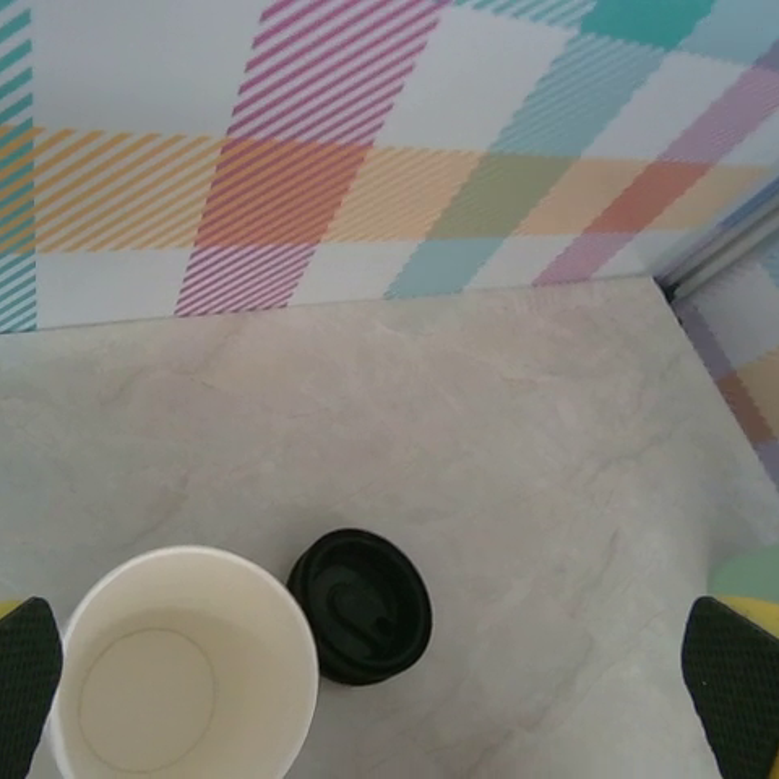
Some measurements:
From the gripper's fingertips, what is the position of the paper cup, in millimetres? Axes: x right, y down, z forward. -84, 104, 212
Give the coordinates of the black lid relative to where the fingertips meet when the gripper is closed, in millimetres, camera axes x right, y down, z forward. -3, 89, 300
